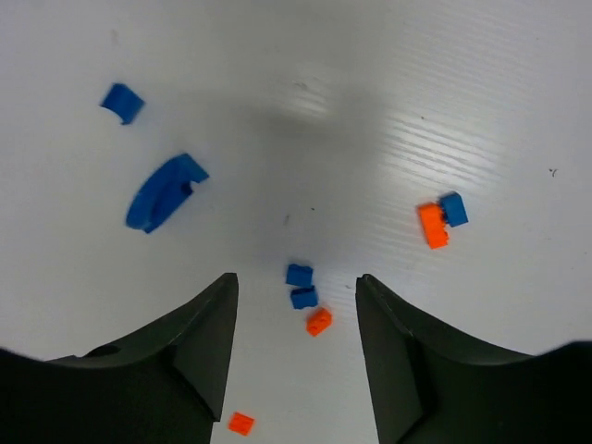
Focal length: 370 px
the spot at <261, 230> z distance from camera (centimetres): 22.0
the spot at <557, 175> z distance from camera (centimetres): 19.2
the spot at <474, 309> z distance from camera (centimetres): 22.4
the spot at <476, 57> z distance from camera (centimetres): 17.7
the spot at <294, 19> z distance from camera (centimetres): 17.9
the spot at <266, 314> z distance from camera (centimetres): 24.0
